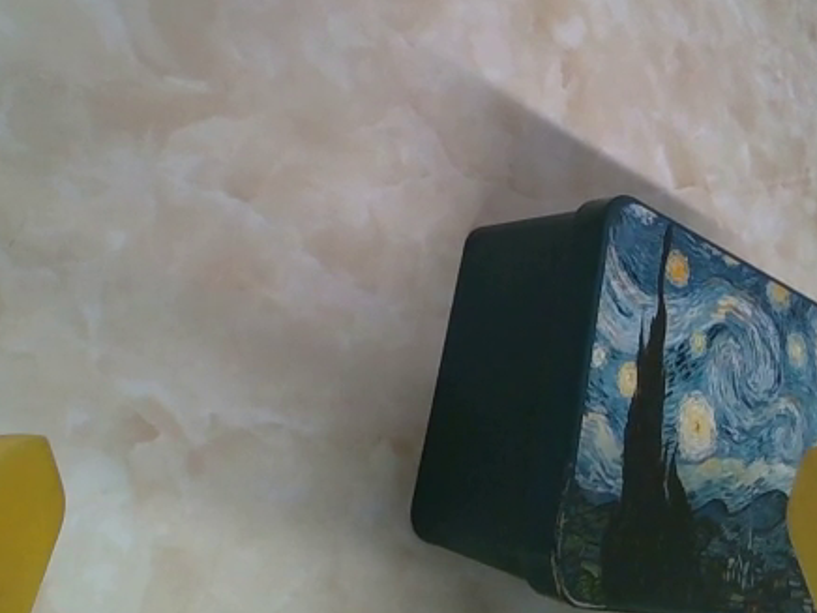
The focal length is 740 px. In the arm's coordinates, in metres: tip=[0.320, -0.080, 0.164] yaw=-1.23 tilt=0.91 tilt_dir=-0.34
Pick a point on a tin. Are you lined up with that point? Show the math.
Tin: at (658, 411)
Spot straight below the gripper: (93, 411)
Error right in the image: about 0.157 m
Error up in the image: about -0.002 m
Image right, in the arm's axes = (cos(yaw), sin(yaw)) = (cos(-1.23), sin(-1.23)) = (0.334, -0.942)
Image up, in the arm's axes = (-sin(yaw), cos(yaw)) = (0.942, 0.334)
Move = error right * image right + error up * image up = 0.157 * (0.334, -0.942) + (-0.002) * (0.942, 0.334) = (0.051, -0.149) m
Target = tip + move = (0.320, -0.080) + (0.051, -0.149) = (0.371, -0.229) m
Distance to move = sqrt(0.051^2 + (-0.149)^2) = 0.157 m
Lined up (within 0.02 m)? 0.157 >= 0.02, so no
